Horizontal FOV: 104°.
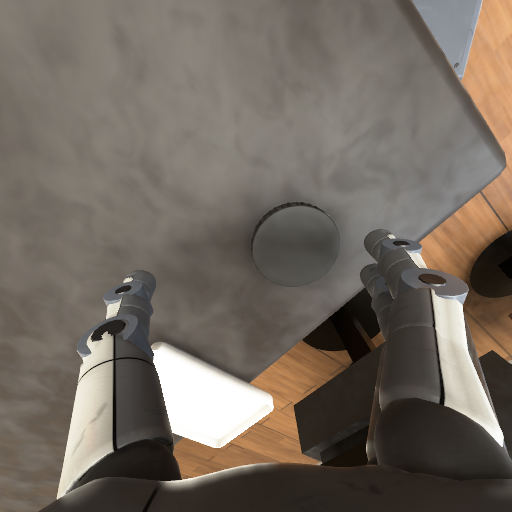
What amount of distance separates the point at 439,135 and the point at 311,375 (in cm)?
161.5

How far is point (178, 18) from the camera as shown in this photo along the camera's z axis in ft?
0.357

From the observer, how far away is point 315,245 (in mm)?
152

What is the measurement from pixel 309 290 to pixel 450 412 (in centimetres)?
15.2

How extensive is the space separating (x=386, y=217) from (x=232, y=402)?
26.7 cm

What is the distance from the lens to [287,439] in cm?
177.5

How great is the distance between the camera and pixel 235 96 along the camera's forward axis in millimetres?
123

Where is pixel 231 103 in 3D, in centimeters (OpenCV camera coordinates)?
(-1.5, -9.6, 12.5)

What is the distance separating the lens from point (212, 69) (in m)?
0.118

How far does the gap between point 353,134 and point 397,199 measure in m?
0.060

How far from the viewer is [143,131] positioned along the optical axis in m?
0.130

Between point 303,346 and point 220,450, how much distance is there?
1.458 metres

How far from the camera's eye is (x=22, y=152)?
0.439 ft

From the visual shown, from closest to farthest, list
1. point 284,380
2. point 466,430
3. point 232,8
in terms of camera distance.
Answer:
point 466,430
point 232,8
point 284,380

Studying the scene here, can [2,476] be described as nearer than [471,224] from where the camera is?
Yes

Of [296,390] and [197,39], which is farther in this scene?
[296,390]

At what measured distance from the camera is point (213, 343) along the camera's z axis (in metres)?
0.210

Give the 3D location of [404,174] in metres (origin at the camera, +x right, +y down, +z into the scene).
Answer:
(0.108, -0.059, 0.144)

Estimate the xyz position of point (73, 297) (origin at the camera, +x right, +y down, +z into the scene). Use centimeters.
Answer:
(-16.7, 3.8, 18.2)

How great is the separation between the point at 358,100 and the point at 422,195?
0.277ft

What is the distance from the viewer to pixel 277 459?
1924 mm

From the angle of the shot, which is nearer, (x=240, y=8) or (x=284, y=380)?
(x=240, y=8)

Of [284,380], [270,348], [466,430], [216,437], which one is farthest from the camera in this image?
[284,380]
